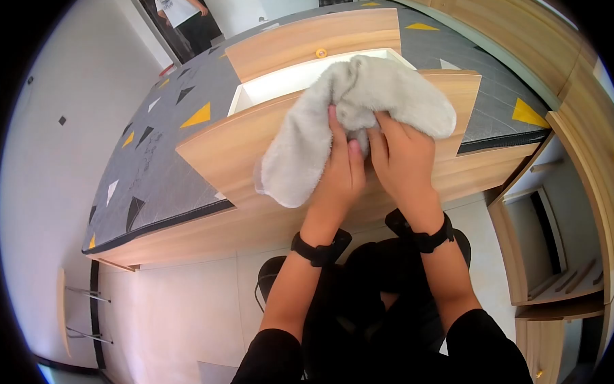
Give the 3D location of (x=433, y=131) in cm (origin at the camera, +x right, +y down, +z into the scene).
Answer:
(12.7, -6.5, 17.9)

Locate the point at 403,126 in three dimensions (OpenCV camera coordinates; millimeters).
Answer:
(92, -65, 181)

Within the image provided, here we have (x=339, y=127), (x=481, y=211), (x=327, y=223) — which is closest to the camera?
(x=339, y=127)

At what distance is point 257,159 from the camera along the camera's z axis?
26.1 centimetres

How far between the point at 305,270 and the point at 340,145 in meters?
0.190

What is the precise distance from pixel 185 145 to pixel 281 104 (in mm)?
130

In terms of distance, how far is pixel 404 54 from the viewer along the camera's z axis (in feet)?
1.667

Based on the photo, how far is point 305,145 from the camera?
0.221 metres

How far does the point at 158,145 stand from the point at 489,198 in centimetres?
124.1

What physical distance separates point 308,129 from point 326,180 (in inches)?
2.91

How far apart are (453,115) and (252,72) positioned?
43.0cm

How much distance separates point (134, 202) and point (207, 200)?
1.143ft

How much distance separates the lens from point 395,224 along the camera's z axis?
29.0 cm

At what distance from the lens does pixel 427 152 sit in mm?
187

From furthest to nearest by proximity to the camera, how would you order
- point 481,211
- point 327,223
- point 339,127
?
1. point 481,211
2. point 327,223
3. point 339,127

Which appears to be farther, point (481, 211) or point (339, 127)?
point (481, 211)

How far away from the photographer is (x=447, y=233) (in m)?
0.218

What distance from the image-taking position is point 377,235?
0.596 metres

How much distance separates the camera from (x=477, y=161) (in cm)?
32.9

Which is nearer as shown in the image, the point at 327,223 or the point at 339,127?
the point at 339,127

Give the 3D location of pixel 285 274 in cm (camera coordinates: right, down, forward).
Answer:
(-3.4, 12.8, 30.8)

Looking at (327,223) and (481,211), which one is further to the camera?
(481,211)

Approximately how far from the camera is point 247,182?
29.9 centimetres
